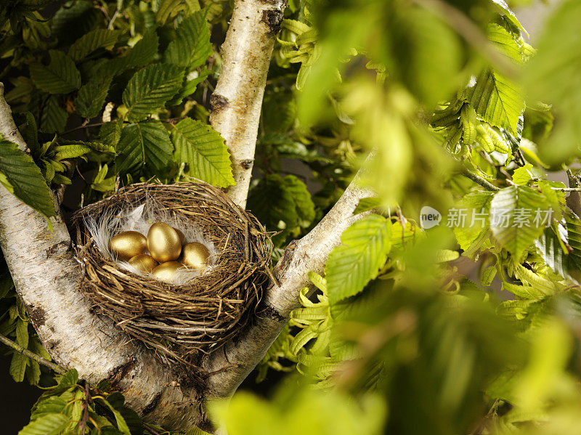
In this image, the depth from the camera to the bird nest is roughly 300 millimetres.
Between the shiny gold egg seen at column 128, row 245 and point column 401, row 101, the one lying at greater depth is the shiny gold egg seen at column 128, row 245.
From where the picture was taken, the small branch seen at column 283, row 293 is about 302 millimetres away.
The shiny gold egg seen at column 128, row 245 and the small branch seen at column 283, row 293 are 136 millimetres apart.
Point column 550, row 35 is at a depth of 134 millimetres.
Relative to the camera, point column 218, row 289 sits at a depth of 314 millimetres.
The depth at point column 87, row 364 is 283 millimetres.
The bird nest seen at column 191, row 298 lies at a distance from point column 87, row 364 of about 68 millimetres.
